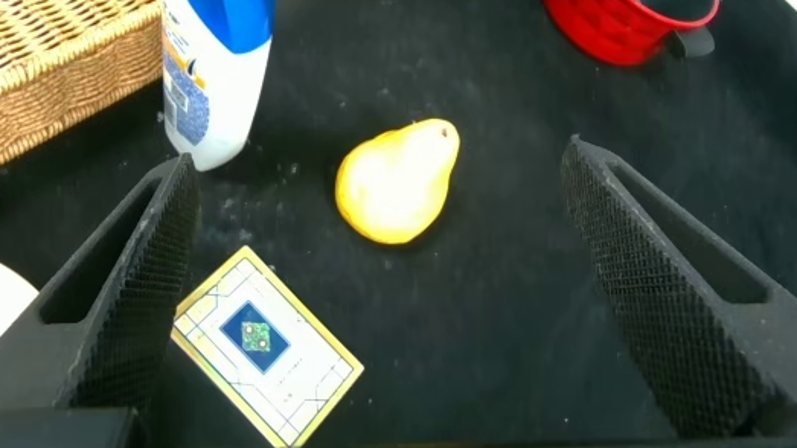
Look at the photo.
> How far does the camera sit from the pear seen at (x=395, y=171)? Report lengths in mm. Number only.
284
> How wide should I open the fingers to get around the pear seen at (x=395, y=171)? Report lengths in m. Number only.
0.063
